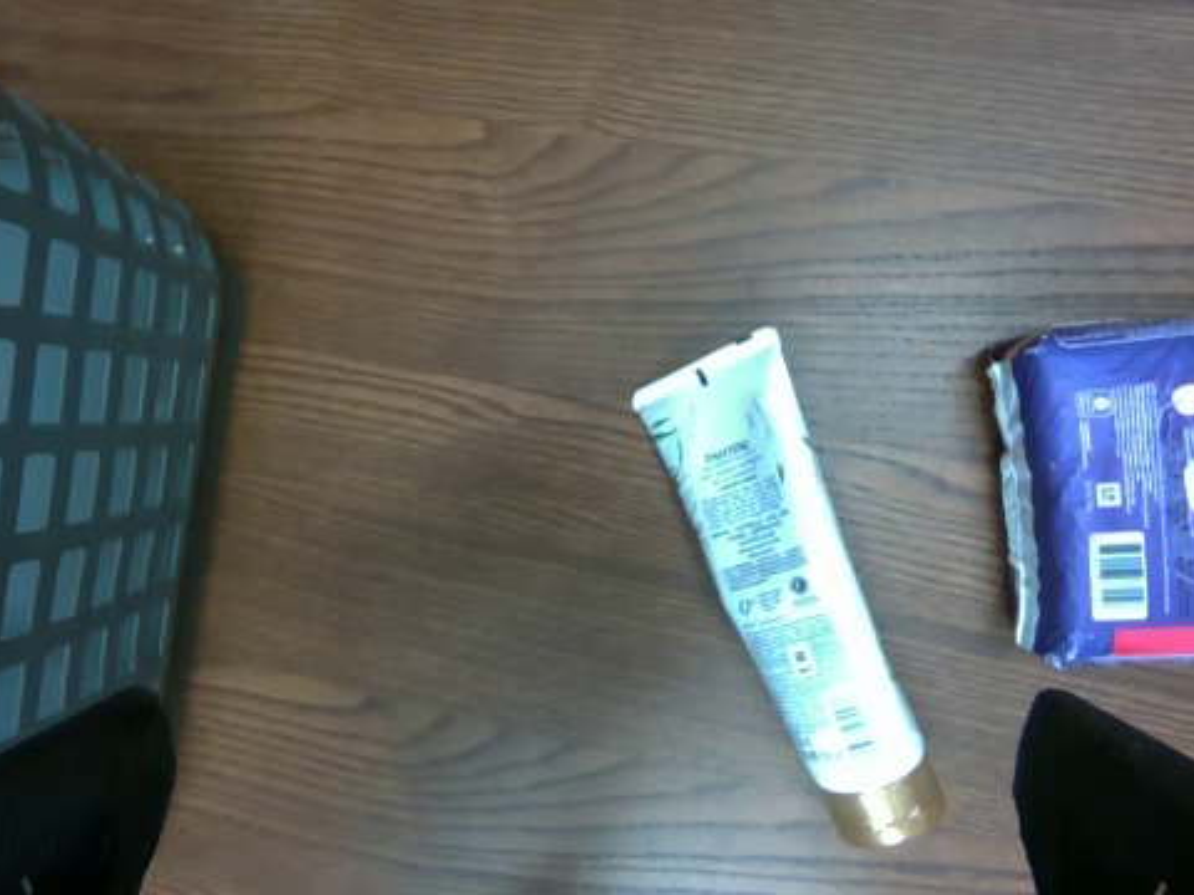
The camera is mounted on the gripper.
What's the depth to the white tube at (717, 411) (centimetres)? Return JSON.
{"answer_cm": 34.7}
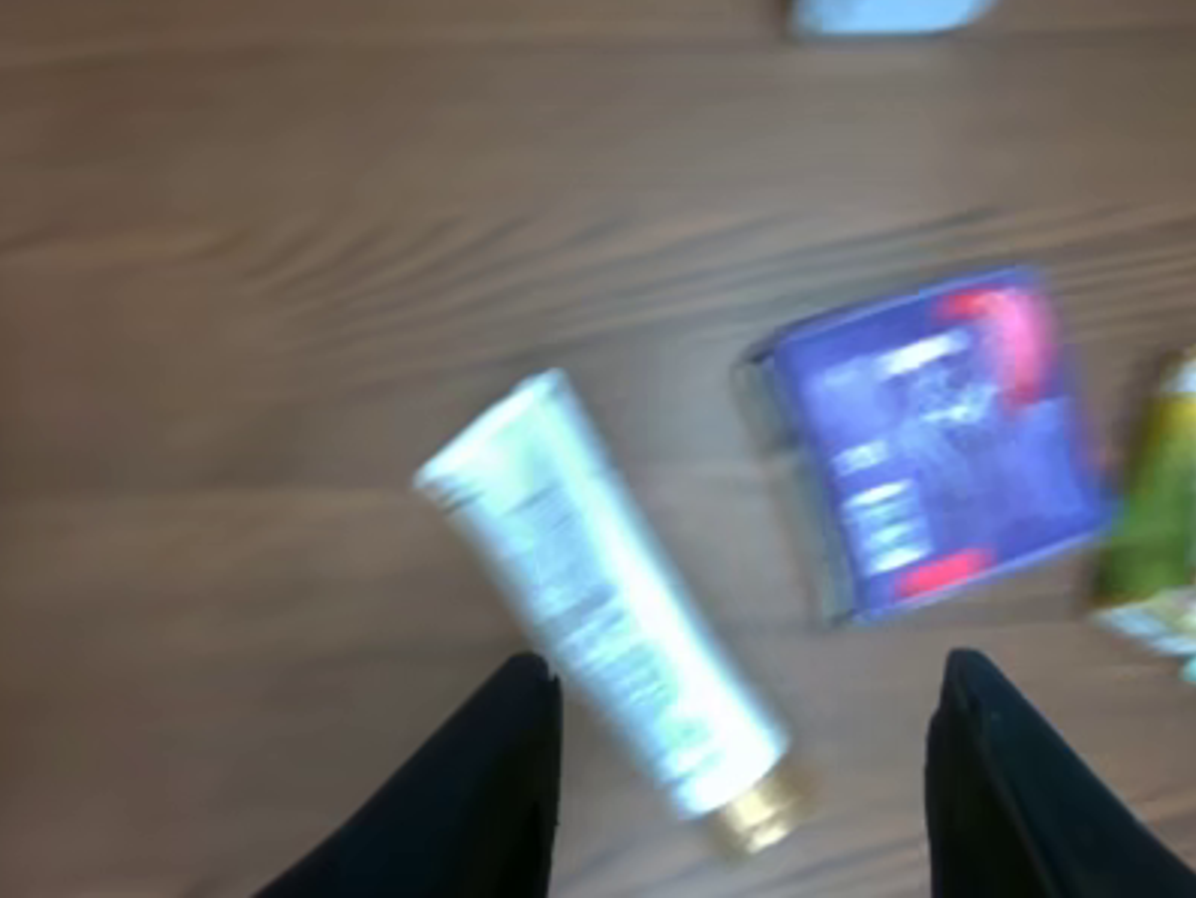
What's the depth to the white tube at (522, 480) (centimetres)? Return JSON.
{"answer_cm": 42.1}
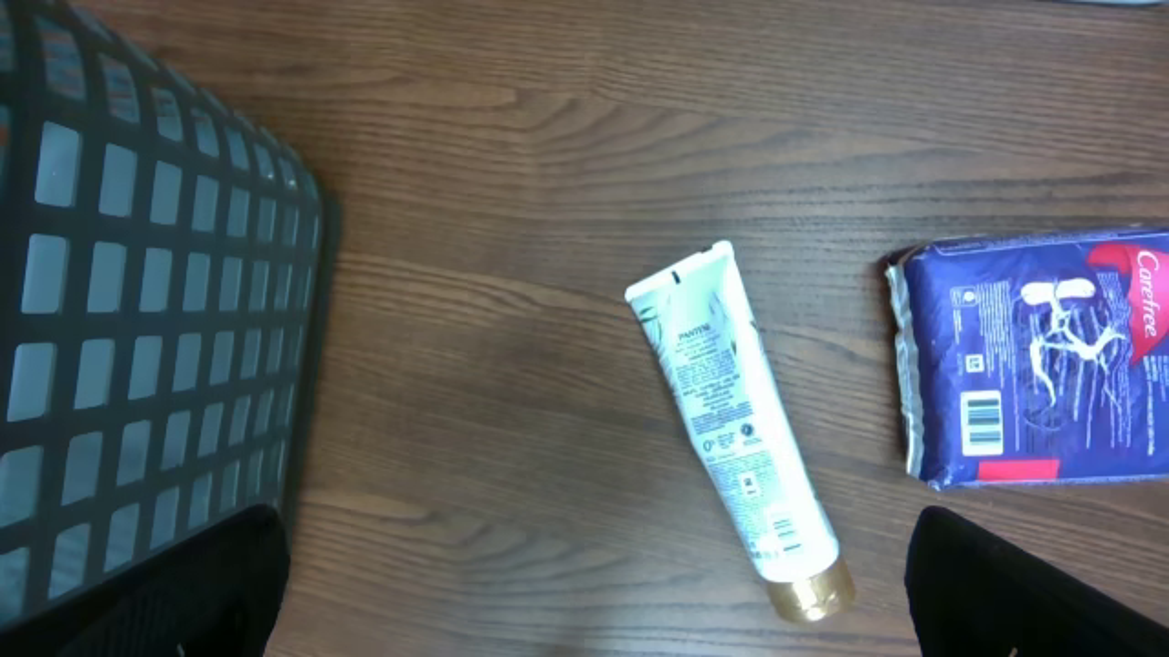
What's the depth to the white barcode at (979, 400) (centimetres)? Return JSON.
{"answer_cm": 29.8}
